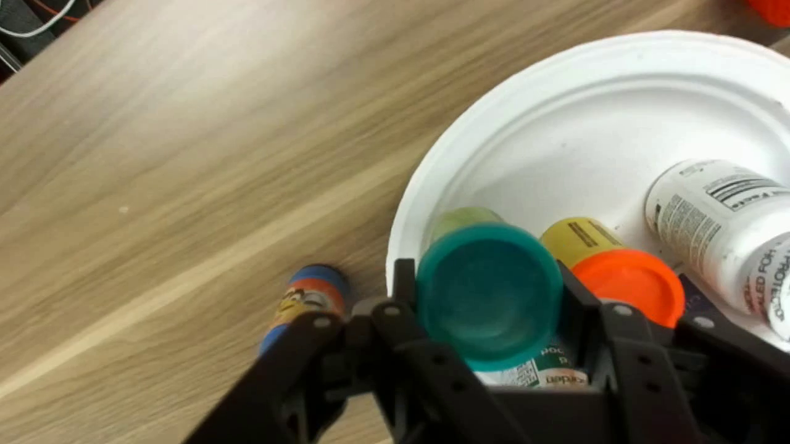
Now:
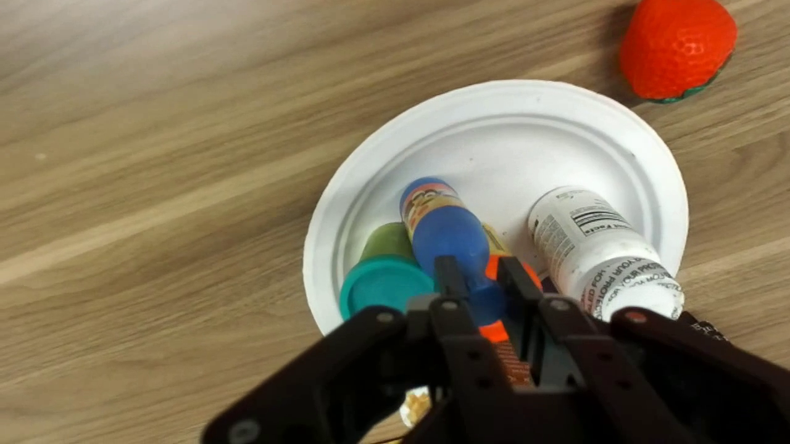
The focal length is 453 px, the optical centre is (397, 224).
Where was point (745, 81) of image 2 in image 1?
out of view
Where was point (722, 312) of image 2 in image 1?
out of view
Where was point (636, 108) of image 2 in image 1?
[775, 45]
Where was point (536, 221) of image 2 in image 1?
[656, 206]
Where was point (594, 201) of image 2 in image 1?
[733, 170]
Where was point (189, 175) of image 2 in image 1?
[261, 208]
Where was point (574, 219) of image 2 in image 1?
[711, 195]
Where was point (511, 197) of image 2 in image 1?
[620, 183]
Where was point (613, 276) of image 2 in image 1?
[788, 255]
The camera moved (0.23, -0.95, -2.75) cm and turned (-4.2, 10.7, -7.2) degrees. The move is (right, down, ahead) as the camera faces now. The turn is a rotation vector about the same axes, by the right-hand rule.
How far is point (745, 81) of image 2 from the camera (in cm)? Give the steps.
In image 1: out of view, so can't triangulate
Depth ≈ 23.8 cm
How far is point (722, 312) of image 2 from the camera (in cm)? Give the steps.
In image 1: out of view, so can't triangulate
Depth ≈ 31.8 cm
